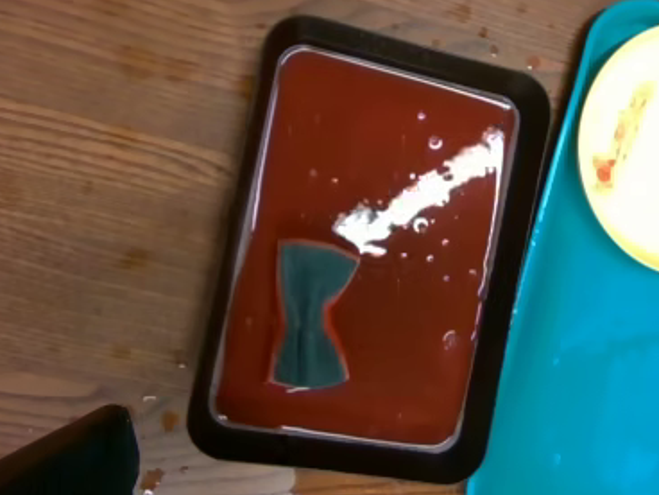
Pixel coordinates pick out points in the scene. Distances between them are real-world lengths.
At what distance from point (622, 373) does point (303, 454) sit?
237mm

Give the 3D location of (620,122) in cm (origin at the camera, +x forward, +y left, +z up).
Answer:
(39.8, -21.3, 9.2)

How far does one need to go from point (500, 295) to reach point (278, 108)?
19.5cm

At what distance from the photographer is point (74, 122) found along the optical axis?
386mm

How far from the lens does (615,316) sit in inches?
15.97

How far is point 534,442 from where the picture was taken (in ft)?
1.333

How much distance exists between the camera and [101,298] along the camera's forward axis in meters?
0.391

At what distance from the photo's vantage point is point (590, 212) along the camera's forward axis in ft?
1.317

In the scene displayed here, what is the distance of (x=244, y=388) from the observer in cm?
39.3

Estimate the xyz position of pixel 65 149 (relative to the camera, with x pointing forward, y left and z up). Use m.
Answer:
(0.386, 0.161, 0.061)

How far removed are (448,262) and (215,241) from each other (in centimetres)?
15.5

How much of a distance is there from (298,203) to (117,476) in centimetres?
30.1

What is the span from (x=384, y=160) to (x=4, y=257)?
0.793ft

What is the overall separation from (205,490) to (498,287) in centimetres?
23.6

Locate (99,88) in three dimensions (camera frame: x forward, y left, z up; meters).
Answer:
(0.386, 0.142, 0.099)

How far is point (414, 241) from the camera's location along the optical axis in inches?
15.54

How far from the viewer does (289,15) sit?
0.389 m

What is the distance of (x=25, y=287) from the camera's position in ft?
1.274
